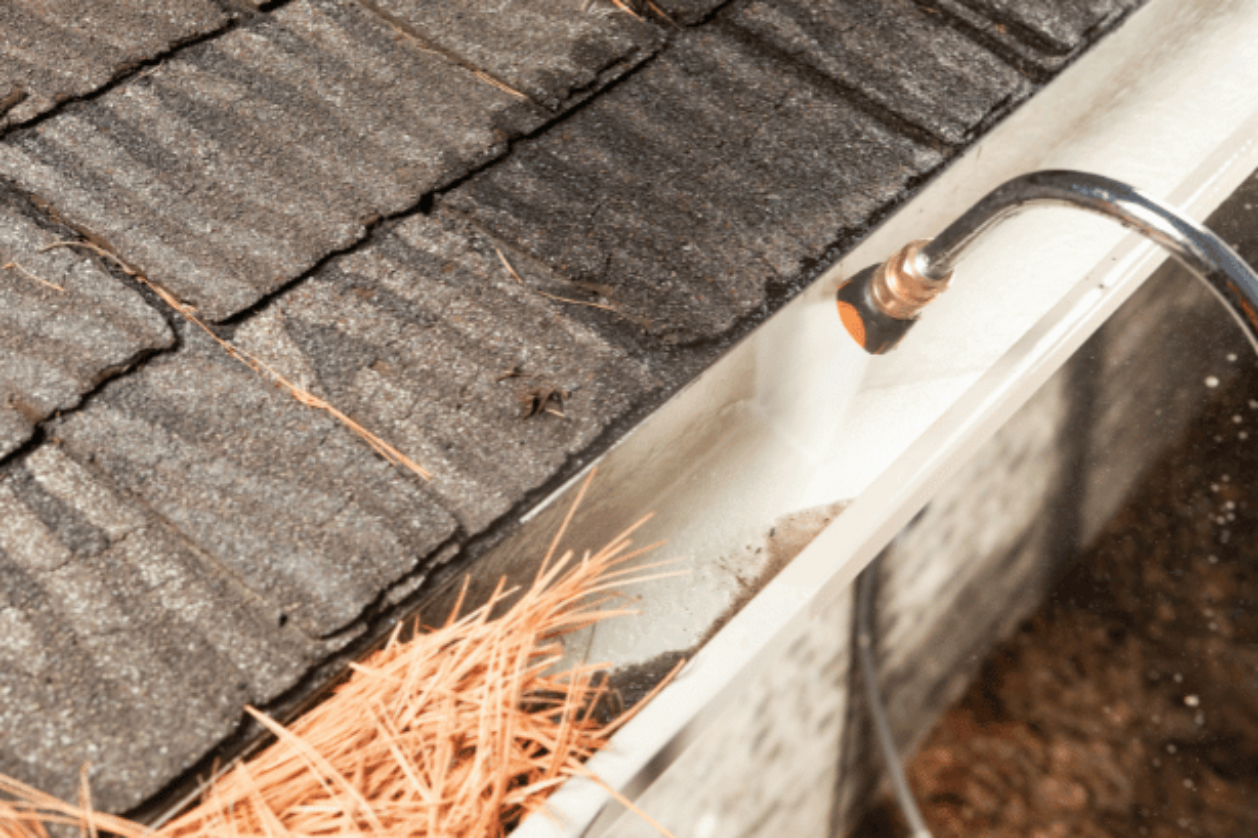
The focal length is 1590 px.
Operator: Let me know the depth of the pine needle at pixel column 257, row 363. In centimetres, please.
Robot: Approx. 72.0 centimetres.
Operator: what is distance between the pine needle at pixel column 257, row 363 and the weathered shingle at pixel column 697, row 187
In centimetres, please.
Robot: Approx. 23.1 centimetres.
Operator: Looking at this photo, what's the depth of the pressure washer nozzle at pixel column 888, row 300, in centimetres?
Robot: Approx. 78.0 centimetres.
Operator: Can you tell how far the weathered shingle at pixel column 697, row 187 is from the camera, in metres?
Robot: Approx. 0.788 metres.
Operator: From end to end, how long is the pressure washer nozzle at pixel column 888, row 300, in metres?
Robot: Approx. 0.058 metres.
